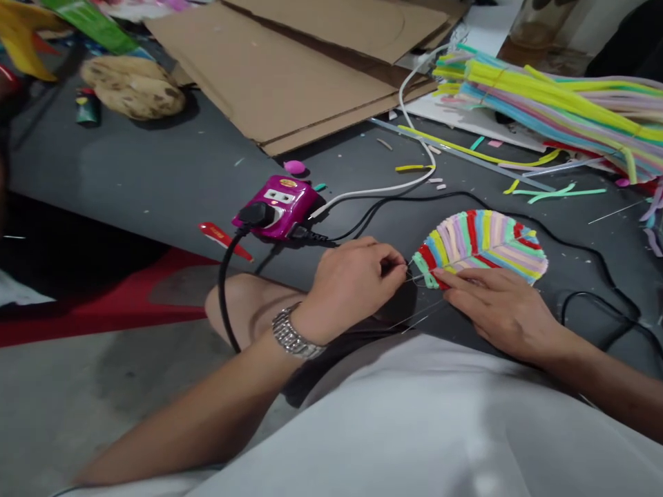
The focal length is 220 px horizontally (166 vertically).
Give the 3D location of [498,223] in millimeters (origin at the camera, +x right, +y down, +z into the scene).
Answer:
(208, -43, 237)

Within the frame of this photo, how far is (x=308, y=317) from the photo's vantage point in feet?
0.679

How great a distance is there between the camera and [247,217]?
0.295 metres

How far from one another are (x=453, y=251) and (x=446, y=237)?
2.6 cm

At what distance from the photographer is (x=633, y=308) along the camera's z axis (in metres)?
0.166

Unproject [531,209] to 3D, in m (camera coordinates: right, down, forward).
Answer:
(0.259, -0.070, 0.231)

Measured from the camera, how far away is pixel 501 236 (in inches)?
9.14

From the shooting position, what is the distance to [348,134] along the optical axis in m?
0.341

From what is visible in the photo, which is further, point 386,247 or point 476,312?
point 386,247

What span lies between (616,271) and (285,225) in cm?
42.0

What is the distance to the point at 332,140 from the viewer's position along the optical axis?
0.346 m

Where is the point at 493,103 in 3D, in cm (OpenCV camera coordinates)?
(19.9, -24.8, 23.5)

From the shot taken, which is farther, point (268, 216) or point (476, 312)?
point (268, 216)

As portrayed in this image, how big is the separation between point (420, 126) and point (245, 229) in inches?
11.86

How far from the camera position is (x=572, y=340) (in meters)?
0.149

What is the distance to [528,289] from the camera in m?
0.171

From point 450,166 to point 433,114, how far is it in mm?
111

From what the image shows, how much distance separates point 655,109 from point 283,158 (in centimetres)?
49.2

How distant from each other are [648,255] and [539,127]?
26.5cm

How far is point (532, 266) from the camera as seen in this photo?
0.686ft
